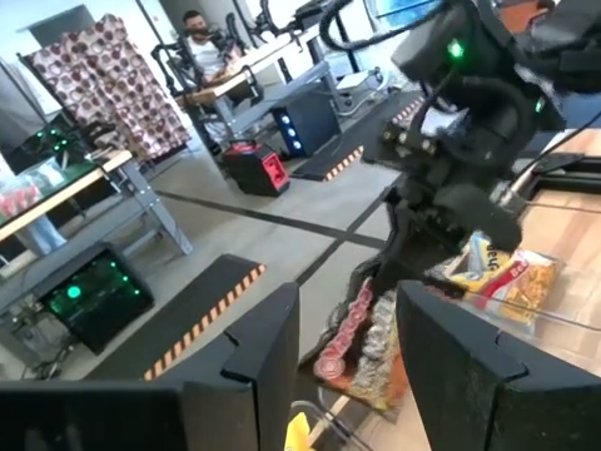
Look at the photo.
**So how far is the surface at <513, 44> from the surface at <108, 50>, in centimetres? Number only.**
409.0

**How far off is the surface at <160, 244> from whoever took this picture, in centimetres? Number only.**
308.1

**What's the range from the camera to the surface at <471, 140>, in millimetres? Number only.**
307

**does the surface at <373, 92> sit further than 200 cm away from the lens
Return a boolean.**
True

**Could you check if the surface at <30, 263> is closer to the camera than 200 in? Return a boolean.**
True

